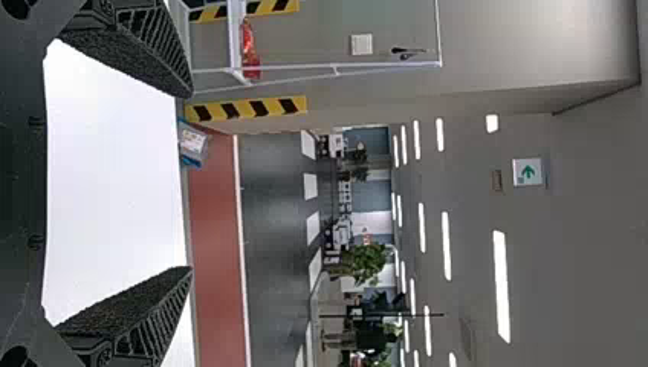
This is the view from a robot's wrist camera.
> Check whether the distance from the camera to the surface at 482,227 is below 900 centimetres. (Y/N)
Y
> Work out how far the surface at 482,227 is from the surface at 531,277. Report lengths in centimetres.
125.6 centimetres
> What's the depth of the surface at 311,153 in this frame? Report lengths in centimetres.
772.9 centimetres
